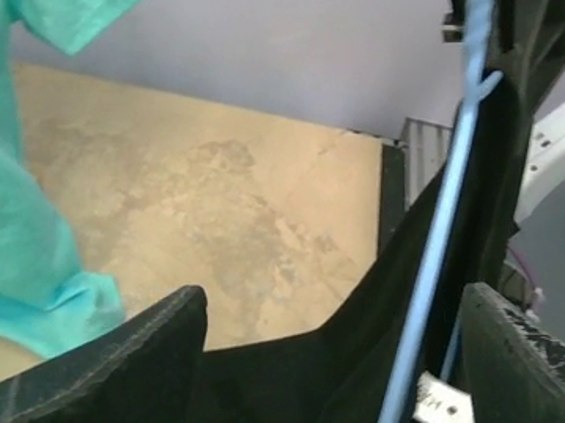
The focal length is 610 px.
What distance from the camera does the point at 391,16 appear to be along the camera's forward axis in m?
0.783

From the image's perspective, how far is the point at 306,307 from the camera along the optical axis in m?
0.644

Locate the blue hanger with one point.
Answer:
[460, 175]

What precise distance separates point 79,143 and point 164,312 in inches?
27.41

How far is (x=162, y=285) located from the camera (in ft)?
2.107

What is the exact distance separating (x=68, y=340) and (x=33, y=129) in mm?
318

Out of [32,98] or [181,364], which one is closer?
[181,364]

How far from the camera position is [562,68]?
0.305m

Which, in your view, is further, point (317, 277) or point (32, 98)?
point (32, 98)

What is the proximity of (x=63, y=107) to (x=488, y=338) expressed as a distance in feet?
2.614

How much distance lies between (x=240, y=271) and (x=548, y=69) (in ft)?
1.426

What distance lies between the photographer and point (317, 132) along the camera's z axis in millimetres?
863

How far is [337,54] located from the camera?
0.835 metres

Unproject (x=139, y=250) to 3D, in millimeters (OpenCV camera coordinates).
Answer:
(-148, 41, 671)

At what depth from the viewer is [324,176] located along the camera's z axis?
797 mm

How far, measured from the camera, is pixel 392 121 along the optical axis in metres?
0.897

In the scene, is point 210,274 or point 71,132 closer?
point 210,274

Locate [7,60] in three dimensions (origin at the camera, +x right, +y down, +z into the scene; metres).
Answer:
(-0.215, -0.120, 0.510)
